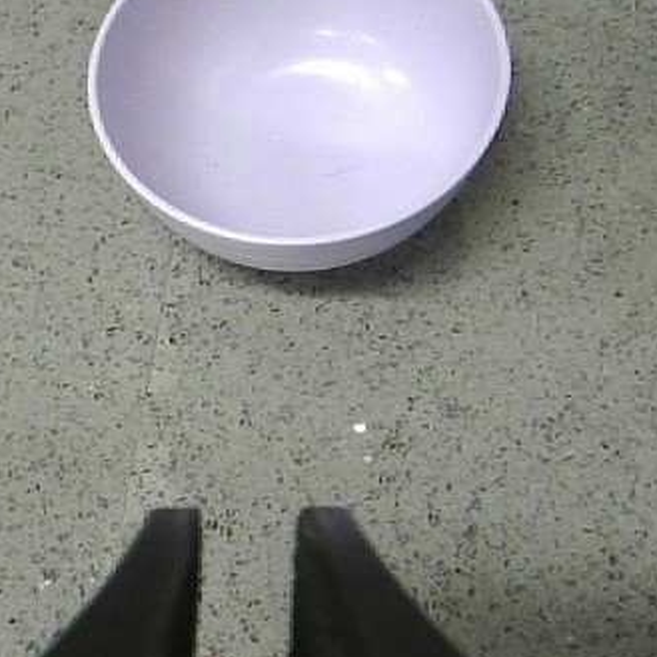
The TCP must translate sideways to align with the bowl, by 22 mm right.
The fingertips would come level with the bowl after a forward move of 273 mm.
